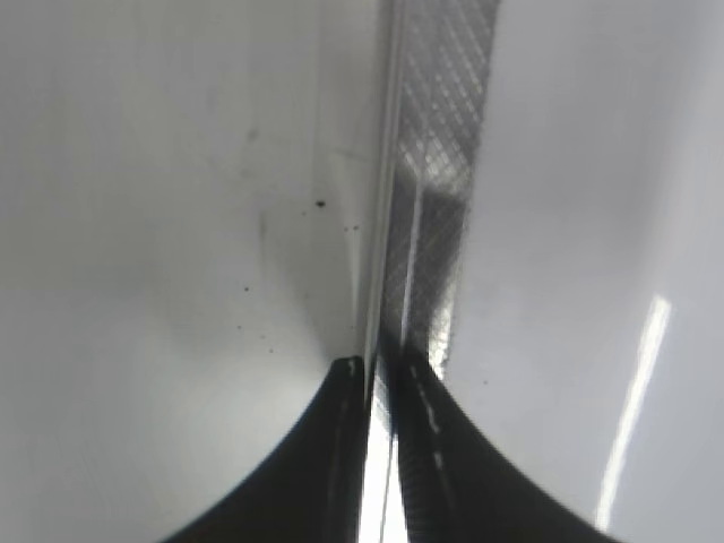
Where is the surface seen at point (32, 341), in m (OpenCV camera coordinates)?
(-0.070, 0.019, 0.119)

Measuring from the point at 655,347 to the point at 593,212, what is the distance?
3.9 cm

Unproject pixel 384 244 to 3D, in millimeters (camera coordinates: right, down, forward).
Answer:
(4, -2, 112)

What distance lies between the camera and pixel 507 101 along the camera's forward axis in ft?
0.337

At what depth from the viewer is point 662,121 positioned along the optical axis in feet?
0.350

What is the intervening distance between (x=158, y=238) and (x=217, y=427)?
49 millimetres

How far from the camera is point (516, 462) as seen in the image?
0.137 metres

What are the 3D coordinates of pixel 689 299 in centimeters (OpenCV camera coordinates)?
(7.2, 1.0, 12.3)

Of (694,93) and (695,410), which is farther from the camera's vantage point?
(695,410)

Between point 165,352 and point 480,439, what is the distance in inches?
2.84

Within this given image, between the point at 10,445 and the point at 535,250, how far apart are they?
0.124m

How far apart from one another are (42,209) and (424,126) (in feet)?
0.246

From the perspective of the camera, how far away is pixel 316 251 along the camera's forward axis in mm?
115

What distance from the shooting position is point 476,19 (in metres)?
0.098

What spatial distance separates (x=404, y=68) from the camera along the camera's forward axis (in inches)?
3.94

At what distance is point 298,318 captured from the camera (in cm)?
12.2

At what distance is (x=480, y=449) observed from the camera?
0.083 metres

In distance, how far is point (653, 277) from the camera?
12.1 centimetres

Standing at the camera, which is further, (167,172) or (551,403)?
(551,403)

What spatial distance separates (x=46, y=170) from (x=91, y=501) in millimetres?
81

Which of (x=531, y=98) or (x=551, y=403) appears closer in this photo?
(x=531, y=98)
